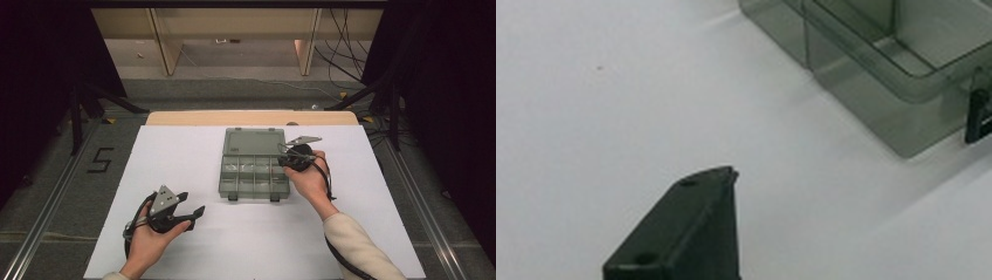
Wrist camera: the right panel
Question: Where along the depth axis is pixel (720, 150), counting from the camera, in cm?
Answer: 21.3 cm.

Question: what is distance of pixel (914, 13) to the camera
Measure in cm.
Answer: 22.3 cm.

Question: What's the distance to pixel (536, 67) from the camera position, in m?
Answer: 0.260 m.

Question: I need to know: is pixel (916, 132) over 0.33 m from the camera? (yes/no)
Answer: No.

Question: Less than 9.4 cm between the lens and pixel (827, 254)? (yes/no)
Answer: No.

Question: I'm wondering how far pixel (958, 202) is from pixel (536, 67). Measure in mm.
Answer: 191 mm.

